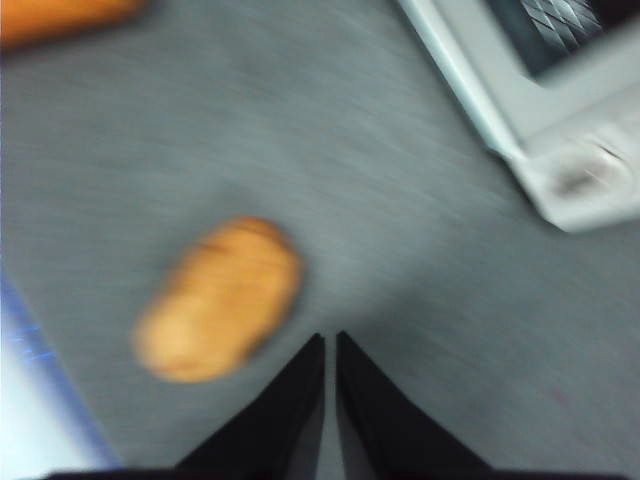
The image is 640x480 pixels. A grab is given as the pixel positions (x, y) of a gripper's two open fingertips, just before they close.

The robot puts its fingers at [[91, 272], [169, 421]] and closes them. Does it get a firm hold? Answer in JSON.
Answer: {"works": false, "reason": "slips"}

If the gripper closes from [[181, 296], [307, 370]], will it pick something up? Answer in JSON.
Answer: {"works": false, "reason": "finger_hits_object"}

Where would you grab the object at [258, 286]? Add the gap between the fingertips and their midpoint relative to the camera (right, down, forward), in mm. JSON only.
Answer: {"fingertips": [[168, 250], [273, 347]], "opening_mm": 75, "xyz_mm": [-56, 32, 239]}

